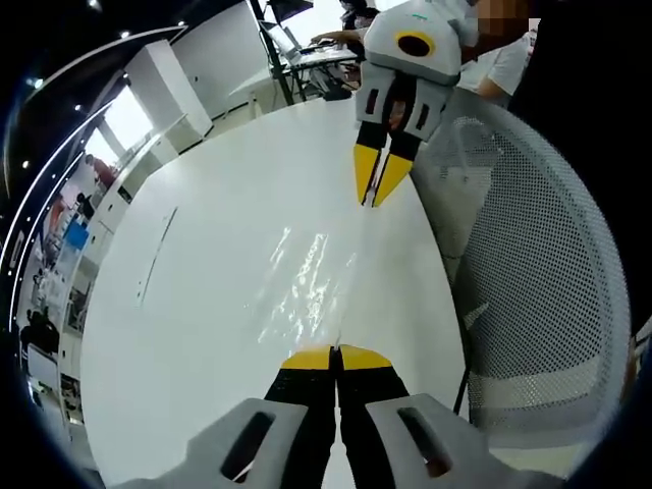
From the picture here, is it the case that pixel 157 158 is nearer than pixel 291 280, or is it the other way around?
pixel 291 280

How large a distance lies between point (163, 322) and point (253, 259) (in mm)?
231

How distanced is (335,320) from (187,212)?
46.7cm

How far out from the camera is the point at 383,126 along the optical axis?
0.15 metres

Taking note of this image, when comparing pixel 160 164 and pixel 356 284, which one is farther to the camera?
pixel 160 164

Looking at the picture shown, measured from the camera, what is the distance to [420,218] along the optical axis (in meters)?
0.28

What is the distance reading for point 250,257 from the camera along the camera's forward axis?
323 mm

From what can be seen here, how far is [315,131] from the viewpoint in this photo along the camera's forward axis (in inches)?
19.83

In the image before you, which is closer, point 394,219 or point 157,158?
point 394,219

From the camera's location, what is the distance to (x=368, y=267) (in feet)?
0.87

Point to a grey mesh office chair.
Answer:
[539,286]

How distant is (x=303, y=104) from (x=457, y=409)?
0.90 m

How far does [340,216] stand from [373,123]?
179 millimetres

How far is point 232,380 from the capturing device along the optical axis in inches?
8.62

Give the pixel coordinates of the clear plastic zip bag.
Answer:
[306,290]

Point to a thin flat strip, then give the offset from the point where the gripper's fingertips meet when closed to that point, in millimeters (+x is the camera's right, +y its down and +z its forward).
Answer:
(154, 260), offset (-438, -14, 278)

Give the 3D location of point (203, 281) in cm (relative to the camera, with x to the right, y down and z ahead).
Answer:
(-22.0, 6.2, 32.1)

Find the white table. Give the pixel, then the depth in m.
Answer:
(173,336), 0.274 m

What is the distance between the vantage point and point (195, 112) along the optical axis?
3055mm

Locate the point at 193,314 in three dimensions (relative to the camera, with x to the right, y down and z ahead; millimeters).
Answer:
(-228, 113, 289)

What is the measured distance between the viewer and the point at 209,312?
285 millimetres
